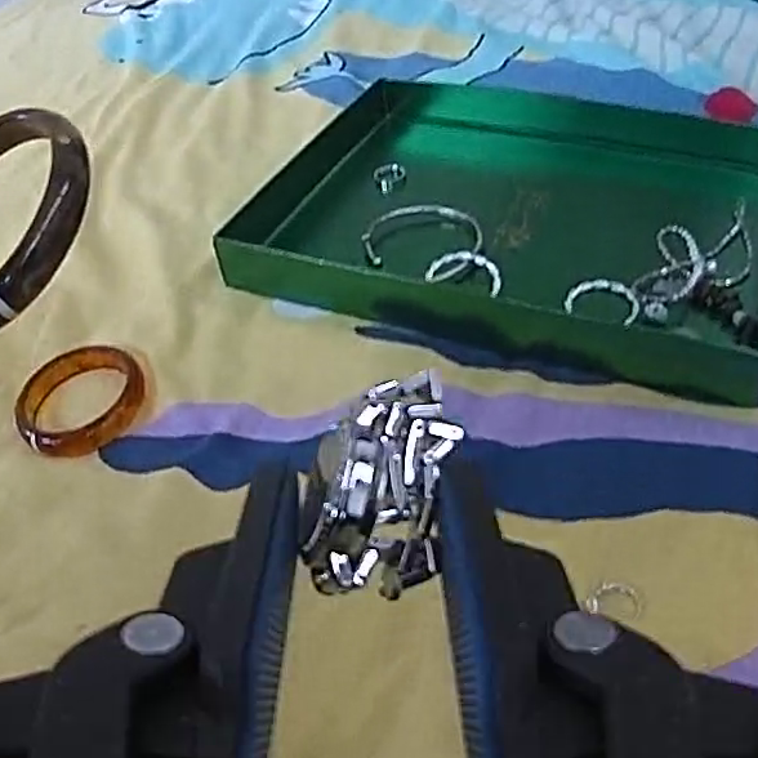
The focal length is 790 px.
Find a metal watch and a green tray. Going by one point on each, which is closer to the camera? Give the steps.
Metal watch: at (380, 480), depth ~ 12.3 cm
Green tray: at (302, 191), depth ~ 51.5 cm
Compare the depths: 12.3 < 51.5
Closer: metal watch
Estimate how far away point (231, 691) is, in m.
0.07
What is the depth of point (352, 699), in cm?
25.8
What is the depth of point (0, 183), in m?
0.62
